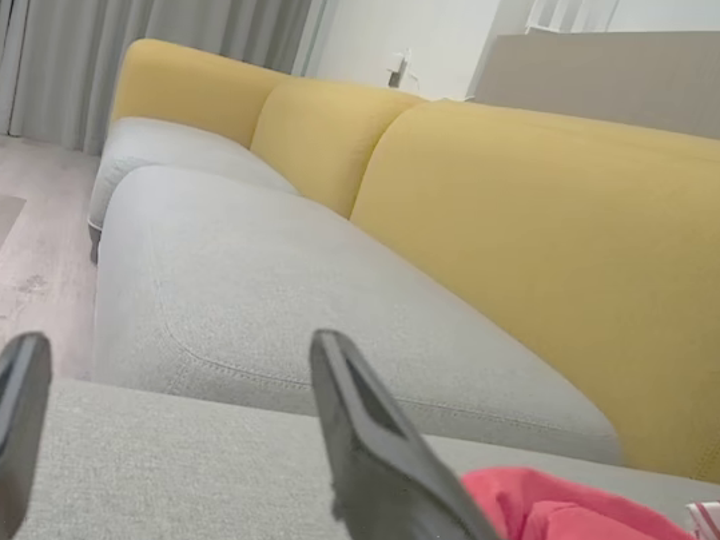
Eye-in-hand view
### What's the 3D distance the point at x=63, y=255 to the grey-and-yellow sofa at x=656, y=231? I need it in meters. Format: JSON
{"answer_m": 1.391}

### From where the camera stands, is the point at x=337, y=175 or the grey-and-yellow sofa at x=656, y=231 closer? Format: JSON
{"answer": "grey-and-yellow sofa at x=656, y=231"}

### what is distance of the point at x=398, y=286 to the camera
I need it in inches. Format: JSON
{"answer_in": 39.1}

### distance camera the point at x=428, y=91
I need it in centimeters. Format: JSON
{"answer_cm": 222.0}

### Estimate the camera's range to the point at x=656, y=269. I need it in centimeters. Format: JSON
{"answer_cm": 91.1}

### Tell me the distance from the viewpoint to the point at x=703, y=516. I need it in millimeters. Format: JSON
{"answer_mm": 456}

